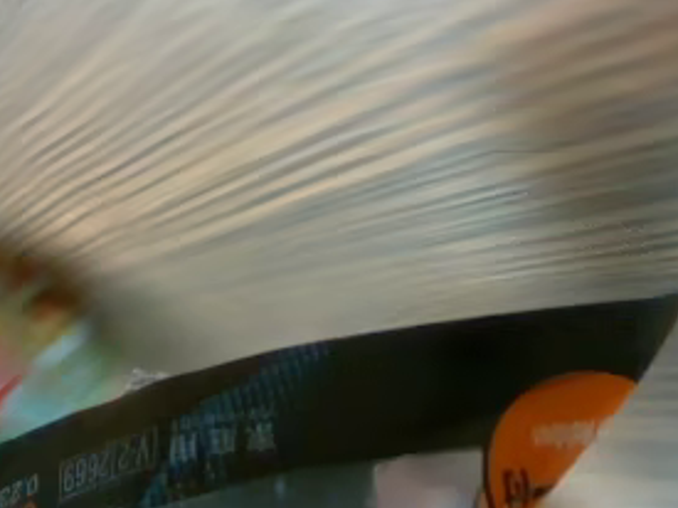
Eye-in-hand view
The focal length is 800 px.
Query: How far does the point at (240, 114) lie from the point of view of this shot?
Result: 0.126 m.
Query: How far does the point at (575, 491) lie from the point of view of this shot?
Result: 0.163 m.
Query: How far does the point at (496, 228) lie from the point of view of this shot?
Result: 0.115 m.
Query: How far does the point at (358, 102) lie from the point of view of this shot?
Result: 0.110 m.
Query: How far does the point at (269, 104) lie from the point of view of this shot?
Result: 0.120 m.
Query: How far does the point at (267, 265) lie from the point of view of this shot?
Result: 0.157 m.
